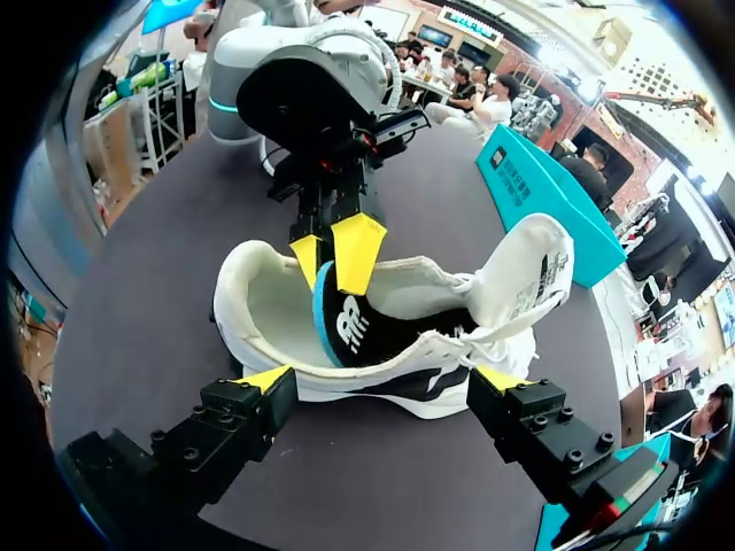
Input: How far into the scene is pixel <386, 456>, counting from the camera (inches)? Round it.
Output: Approximately 7 inches
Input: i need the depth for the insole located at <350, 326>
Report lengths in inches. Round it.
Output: Approximately 5 inches
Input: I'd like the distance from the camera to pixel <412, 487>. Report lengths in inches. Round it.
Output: Approximately 6 inches
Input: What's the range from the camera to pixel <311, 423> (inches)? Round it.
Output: Approximately 7 inches
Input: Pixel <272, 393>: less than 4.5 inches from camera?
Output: Yes
